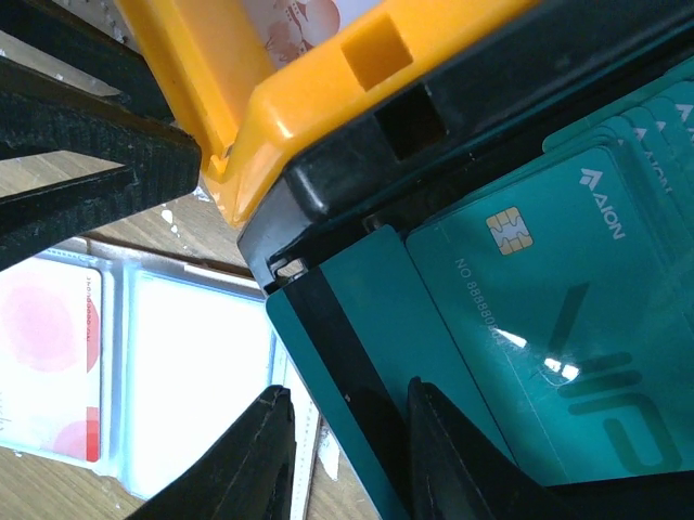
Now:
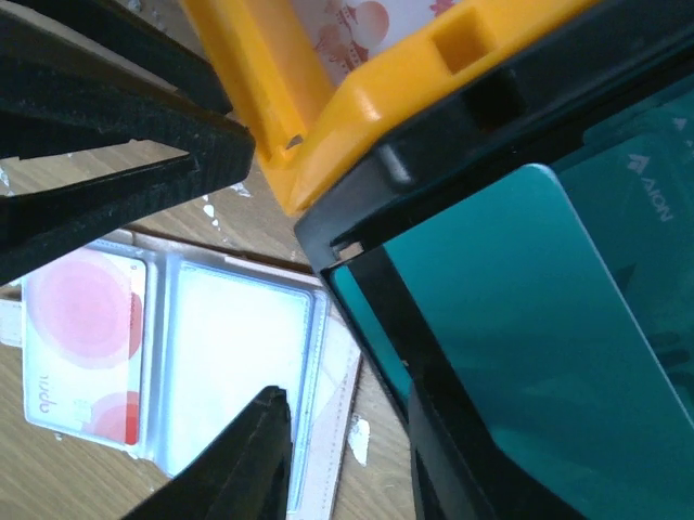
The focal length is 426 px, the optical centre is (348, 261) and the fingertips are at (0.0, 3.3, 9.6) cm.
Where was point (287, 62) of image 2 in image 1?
[231, 62]
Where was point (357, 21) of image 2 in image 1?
[307, 18]
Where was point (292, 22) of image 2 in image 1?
[236, 18]
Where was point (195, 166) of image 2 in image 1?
[133, 179]
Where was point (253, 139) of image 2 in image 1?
[198, 148]
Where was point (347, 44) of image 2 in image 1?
[297, 43]
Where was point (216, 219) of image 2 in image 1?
[175, 225]
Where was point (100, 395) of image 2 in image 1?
[58, 412]
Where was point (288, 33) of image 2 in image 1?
[232, 30]
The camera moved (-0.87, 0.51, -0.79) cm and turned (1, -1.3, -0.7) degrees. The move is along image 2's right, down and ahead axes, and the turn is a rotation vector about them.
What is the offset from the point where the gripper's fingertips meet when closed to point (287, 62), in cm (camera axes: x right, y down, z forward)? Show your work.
Same point in image 1: (231, 62)
Lens distortion: small
With the camera's turn undone = (231, 62) rotated by (-1, 1.3, 0.7) degrees = (245, 71)
Disparity in x = 245 − 287 = -42 px
Pixels from centre = 245 − 348 = -103 px
Depth = (focal length × move right − pixels from centre × move ahead) ÷ disparity = (426 × (-0.87) − (-103) × (-0.79)) ÷ (-42) = (-370.62 − 81.37) ÷ (-42) = -451.99 ÷ (-42) = 10.8 cm
Right of the camera = (x − centre x) × depth ÷ focal length = (287 − 348) × 10.8 ÷ 426 = -1.5 cm
Down from the camera = (y − centre y) × depth ÷ focal length = (62 − 261) × 10.8 ÷ 426 = -5.0 cm
From the fingertips = (right, down, depth) − fingertips = (-1.5, -5.0, 10.8) − (0.0, 3.3, 9.6) = (-1.5, -8.3, 1.2) cm
Would the fingertips close on that exact spot? no
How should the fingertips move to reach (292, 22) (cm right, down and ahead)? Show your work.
Same point in image 1: (236, 18)
Lens distortion: small
With the camera's turn undone = (236, 18) rotated by (-1, 1.3, 0.7) degrees = (250, 28)
Disparity in x = 250 − 292 = -42 px
Pixels from centre = 250 − 348 = -98 px
Depth = (focal length × move right − pixels from centre × move ahead) ÷ disparity = (426 × (-0.87) − (-98) × (-0.79)) ÷ (-42) = (-370.62 − 77.42) ÷ (-42) = -448.04 ÷ (-42) = 10.7 cm
Right of the camera = (x − centre x) × depth ÷ focal length = (292 − 348) × 10.7 ÷ 426 = -1.4 cm
Down from the camera = (y − centre y) × depth ÷ focal length = (22 − 261) × 10.7 ÷ 426 = -6.0 cm
From the fingertips = (right, down, depth) − fingertips = (-1.4, -6.0, 10.7) − (0.0, 3.3, 9.6) = (-1.4, -9.3, 1.1) cm
Would the fingertips close on that exact spot? no
